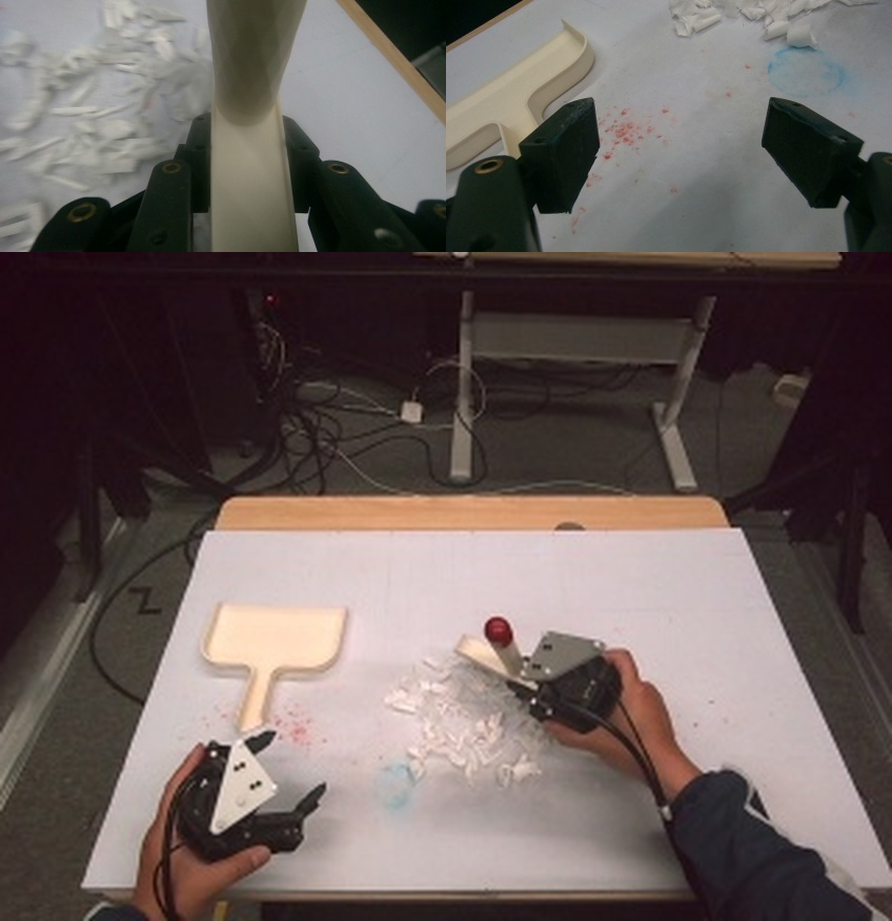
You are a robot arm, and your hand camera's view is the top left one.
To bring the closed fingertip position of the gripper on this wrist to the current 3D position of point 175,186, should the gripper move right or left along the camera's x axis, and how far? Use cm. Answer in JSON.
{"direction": "left", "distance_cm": 2.2}

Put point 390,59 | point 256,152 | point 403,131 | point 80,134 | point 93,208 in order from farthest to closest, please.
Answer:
point 390,59 → point 403,131 → point 80,134 → point 256,152 → point 93,208

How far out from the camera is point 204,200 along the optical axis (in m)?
0.08

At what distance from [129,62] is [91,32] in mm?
35

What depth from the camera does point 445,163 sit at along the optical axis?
237mm

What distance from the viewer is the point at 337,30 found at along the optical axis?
0.28 m

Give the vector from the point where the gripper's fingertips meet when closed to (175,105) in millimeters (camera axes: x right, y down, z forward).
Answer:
(-42, -23, 47)

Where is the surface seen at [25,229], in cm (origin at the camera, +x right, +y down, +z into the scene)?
(-9.1, 4.8, 10.5)

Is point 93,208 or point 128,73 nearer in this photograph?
point 93,208

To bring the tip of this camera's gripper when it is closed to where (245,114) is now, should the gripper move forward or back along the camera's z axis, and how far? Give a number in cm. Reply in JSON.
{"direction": "back", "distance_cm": 2.1}

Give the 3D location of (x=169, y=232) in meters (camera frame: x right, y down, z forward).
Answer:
(-0.012, 0.024, 0.051)

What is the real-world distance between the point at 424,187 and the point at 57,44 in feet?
1.06

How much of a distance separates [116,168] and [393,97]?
0.29 metres

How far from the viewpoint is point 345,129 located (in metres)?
0.21

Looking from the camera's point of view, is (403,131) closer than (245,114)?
No

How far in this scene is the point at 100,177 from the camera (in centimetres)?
12.4

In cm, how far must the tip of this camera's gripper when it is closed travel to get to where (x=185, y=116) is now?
5.9

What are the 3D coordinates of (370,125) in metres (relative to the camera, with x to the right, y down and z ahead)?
(0.146, -0.001, 0.223)

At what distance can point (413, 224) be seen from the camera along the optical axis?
61 millimetres

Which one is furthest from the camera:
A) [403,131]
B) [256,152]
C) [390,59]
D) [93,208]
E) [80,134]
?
[390,59]

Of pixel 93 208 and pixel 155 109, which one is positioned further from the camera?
pixel 155 109

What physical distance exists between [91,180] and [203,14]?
0.17 metres

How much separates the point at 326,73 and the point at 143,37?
17.9cm

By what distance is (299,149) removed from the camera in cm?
8.1

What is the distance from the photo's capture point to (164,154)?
0.14 m

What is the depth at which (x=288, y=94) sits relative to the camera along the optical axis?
7.97 inches

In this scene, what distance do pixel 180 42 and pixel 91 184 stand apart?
0.12m
